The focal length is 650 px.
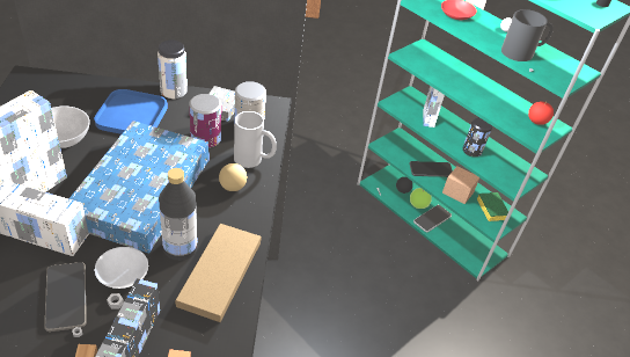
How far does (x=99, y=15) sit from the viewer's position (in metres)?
1.69

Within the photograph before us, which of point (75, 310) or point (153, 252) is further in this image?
point (153, 252)

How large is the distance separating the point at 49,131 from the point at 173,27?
52.8 centimetres

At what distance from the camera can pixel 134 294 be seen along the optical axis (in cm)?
111.0

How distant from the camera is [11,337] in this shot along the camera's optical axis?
3.650ft

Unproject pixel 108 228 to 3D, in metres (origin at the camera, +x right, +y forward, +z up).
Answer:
(-0.415, 1.273, -0.101)

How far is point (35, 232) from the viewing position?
1239mm

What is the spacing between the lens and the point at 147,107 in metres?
1.62

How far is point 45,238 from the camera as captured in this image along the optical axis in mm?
1243

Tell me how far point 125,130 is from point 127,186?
0.601ft

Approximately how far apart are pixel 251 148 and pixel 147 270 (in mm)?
384

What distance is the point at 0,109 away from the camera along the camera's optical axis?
123.7cm

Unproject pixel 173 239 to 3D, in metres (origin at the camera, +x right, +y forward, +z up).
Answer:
(-0.276, 1.239, -0.118)

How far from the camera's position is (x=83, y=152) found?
1.48 meters

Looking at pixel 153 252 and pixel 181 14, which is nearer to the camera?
pixel 153 252

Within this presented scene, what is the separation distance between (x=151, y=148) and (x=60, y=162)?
0.643 ft
